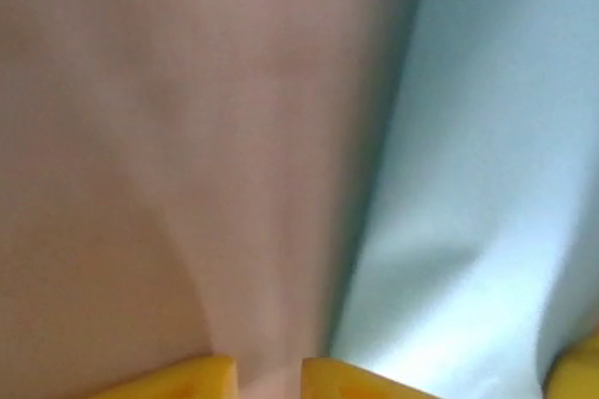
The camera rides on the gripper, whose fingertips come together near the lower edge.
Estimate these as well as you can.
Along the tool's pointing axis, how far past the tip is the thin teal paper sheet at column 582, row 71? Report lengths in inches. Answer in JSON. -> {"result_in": 2.2}
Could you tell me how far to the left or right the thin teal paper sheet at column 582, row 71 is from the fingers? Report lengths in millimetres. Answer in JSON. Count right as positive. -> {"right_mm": 61}
